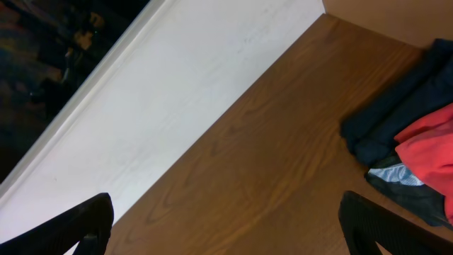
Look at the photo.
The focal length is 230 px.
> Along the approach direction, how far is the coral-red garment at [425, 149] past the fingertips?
around 22.6 centimeters
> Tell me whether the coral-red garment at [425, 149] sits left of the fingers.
no
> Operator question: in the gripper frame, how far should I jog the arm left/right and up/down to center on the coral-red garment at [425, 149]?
29.9 centimeters right, 10.0 centimeters down
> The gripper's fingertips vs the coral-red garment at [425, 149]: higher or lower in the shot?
lower
